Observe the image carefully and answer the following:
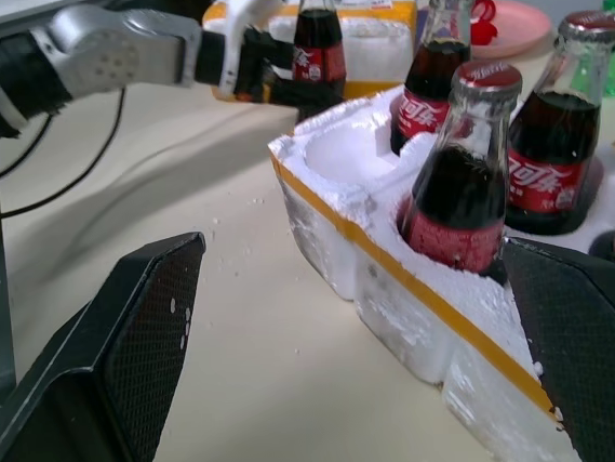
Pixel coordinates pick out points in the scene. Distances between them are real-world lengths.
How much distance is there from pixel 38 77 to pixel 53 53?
0.02 m

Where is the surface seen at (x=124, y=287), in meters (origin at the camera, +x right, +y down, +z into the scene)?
(-0.030, 0.009, 0.068)

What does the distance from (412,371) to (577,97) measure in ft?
0.60

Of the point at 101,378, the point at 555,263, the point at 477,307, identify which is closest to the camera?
the point at 101,378

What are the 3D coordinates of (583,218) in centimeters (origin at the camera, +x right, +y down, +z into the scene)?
(17.1, -0.8, 26.8)

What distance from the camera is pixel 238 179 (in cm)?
44.4

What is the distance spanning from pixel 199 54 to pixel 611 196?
327 millimetres

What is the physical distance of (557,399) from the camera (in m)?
0.08

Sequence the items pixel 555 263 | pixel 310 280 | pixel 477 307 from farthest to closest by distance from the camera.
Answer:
pixel 310 280 → pixel 477 307 → pixel 555 263

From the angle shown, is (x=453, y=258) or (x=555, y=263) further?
(x=453, y=258)

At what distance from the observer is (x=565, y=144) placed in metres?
0.24

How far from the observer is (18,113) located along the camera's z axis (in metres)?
0.32

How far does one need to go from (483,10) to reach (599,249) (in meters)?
0.51

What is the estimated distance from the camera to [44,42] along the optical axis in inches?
12.18

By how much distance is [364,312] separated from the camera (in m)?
0.29

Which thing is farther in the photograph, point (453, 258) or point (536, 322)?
point (453, 258)

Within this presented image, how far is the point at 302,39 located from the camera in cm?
39.4

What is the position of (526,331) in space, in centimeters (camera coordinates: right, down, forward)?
(4.7, 2.1, 9.2)

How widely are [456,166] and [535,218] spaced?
0.10m

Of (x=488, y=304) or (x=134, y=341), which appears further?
(x=488, y=304)

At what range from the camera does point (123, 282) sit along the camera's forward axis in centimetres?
6.9

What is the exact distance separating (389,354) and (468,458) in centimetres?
7.5

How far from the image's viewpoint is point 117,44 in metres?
0.33
